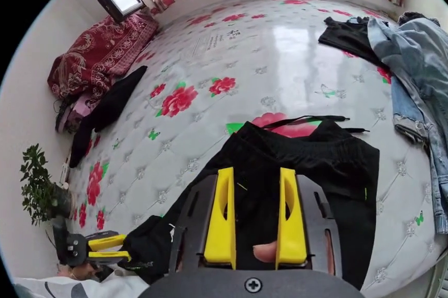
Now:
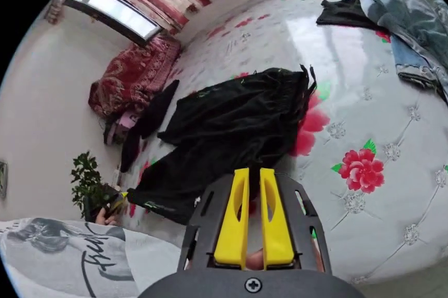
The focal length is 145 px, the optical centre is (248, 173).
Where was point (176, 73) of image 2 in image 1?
[145, 57]
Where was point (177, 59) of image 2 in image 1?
[150, 41]
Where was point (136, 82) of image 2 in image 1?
[100, 61]
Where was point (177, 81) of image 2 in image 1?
[145, 67]
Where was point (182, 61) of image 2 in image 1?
[155, 45]
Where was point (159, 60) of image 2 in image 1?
[131, 40]
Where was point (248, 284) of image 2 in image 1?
on the gripper
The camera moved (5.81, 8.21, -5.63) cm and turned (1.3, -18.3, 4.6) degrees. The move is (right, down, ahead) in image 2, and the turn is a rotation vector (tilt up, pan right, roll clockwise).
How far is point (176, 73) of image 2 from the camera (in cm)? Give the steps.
Same point in image 1: (145, 57)
Lens distortion: too large to triangulate
Depth by eye ≈ 102.0 cm
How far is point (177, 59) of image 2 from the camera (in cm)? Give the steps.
Same point in image 1: (150, 41)
Lens distortion: too large to triangulate
Depth by eye ≈ 122.2 cm
